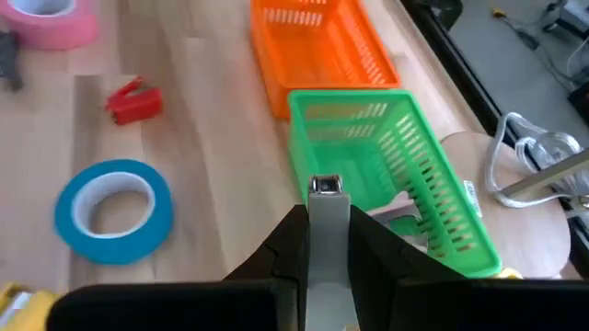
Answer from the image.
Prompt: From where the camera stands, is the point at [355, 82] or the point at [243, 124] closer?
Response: Comparing how far the point at [355, 82] and the point at [243, 124] are from the camera, the nearer is the point at [243, 124].

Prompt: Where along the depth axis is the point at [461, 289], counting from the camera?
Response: From where the picture was taken, the point at [461, 289] is about 39 millimeters away.

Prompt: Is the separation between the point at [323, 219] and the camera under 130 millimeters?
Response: Yes

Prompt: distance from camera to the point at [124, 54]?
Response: The distance from the camera to the point at [124, 54] is 258 millimeters.

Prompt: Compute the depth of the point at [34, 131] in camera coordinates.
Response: The z-distance from the camera to the point at [34, 131] is 206 millimeters.

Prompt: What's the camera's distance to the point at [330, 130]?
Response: From the viewpoint of this photo, the point at [330, 130] is 257 millimeters away.

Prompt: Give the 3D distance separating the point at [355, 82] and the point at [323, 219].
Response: Measured in 3D, the distance from the point at [355, 82] to the point at [323, 219] is 241 millimeters.

